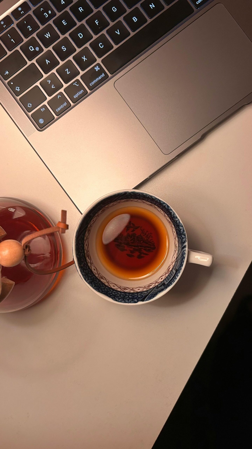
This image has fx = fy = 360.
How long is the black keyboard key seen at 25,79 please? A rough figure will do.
0.03 meters
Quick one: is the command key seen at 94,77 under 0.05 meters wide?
yep
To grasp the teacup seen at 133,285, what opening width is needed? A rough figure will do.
0.10 meters
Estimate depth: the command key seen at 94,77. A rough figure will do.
0.32 meters
